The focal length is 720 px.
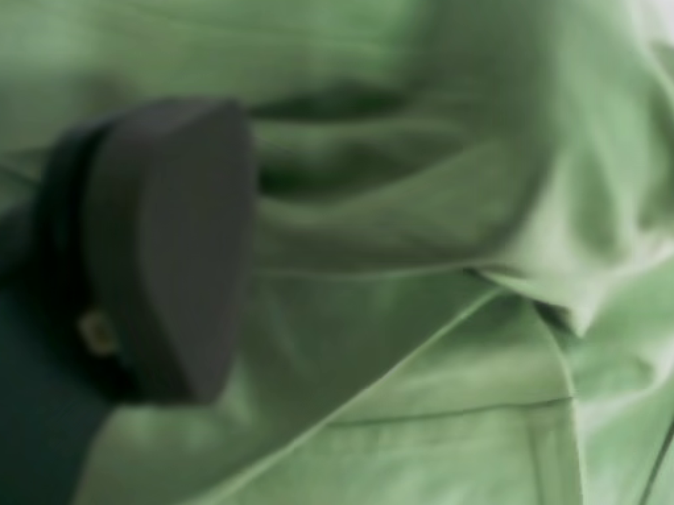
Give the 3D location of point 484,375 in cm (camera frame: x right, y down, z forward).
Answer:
(3.8, 3.1, 18.1)

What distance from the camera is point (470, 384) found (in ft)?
0.596

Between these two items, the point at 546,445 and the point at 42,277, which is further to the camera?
the point at 546,445

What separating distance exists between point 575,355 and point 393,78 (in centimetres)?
8.7

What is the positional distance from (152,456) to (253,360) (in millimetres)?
31

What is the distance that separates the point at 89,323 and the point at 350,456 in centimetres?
11.4

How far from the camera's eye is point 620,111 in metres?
0.138

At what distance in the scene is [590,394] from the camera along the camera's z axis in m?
0.189

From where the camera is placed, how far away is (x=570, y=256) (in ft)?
0.481

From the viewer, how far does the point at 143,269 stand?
0.077 metres

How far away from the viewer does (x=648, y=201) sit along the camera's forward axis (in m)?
0.140

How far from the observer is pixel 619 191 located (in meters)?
0.139

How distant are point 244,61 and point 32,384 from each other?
0.380 feet

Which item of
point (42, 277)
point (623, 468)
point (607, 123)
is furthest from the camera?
point (623, 468)

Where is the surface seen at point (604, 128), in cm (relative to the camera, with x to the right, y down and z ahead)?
(5.4, -2.5, 13.8)

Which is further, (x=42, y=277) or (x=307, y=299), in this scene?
(x=307, y=299)

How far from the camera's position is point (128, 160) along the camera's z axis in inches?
3.02

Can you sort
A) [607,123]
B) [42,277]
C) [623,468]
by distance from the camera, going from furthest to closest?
1. [623,468]
2. [607,123]
3. [42,277]

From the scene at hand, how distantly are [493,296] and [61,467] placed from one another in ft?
0.378

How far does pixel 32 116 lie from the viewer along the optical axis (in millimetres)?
171

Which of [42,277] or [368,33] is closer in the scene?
[42,277]

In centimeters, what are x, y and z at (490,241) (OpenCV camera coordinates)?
(3.2, -0.2, 14.9)
